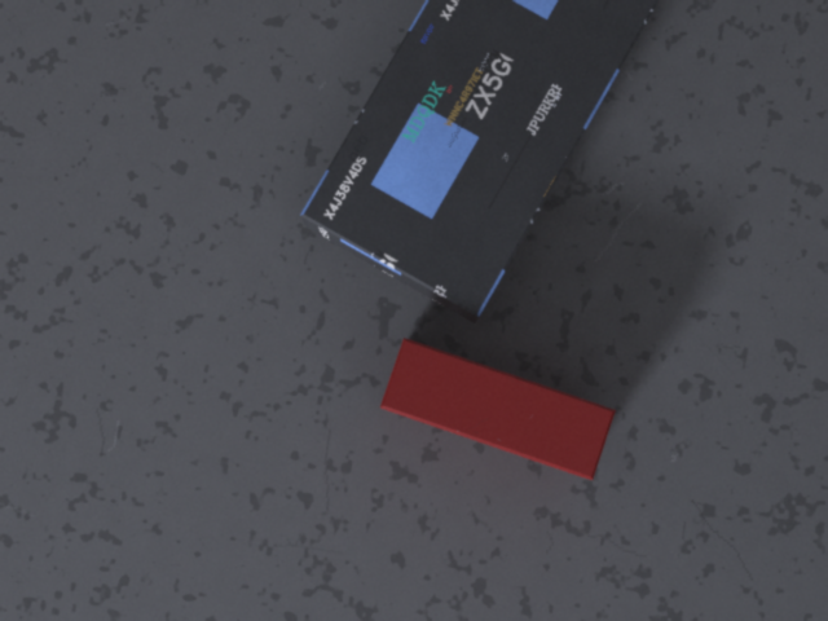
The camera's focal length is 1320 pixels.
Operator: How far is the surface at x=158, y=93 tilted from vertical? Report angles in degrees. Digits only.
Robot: 90
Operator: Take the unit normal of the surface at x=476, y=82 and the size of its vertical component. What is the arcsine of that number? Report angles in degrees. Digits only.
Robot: 90
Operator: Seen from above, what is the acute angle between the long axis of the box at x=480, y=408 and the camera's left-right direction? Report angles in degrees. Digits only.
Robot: 19
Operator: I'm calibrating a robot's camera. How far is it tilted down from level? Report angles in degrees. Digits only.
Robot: 85
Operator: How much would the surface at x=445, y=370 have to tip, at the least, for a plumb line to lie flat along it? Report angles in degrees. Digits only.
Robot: 90
